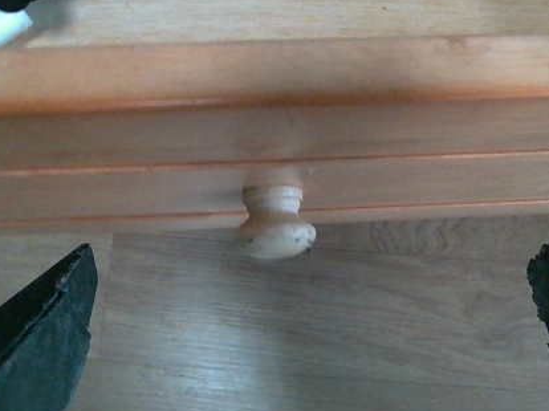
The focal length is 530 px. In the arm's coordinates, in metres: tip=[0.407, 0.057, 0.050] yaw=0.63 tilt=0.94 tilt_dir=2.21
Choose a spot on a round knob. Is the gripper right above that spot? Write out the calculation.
Round knob: at (277, 219)
Where the gripper would land: (271, 344)
Error right in the picture ≈ -0.003 m
Error up in the picture ≈ 0.021 m
Picture right, in the arm's axes = (cos(yaw), sin(yaw)) = (cos(0.63), sin(0.63)) = (0.808, 0.589)
Picture up, in the arm's axes = (-sin(yaw), cos(yaw)) = (-0.589, 0.808)
Move = error right * picture right + error up * picture up = -0.003 * (0.808, 0.589) + 0.021 * (-0.589, 0.808) = (-0.015, 0.015) m
Target = tip + move = (0.407, 0.057) + (-0.015, 0.015) = (0.392, 0.072) m
Length of the move = sqrt((-0.015)^2 + 0.015^2) = 0.021 m
Lined up (within 0.02 m)? 0.021 >= 0.02, so no
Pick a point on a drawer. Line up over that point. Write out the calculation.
Drawer: at (261, 147)
Where the gripper would land: (271, 344)
Error right in the picture ≈ -0.008 m
Error up in the picture ≈ 0.029 m
Picture right, in the arm's axes = (cos(yaw), sin(yaw)) = (cos(0.63), sin(0.63)) = (0.808, 0.589)
Picture up, in the arm's axes = (-sin(yaw), cos(yaw)) = (-0.589, 0.808)
Move = error right * picture right + error up * picture up = -0.008 * (0.808, 0.589) + 0.029 * (-0.589, 0.808) = (-0.024, 0.019) m
Target = tip + move = (0.407, 0.057) + (-0.024, 0.019) = (0.383, 0.076) m
Length of the move = sqrt((-0.024)^2 + 0.019^2) = 0.031 m
Lined up before the move (within 0.02 m)? 0.031 >= 0.02, so no
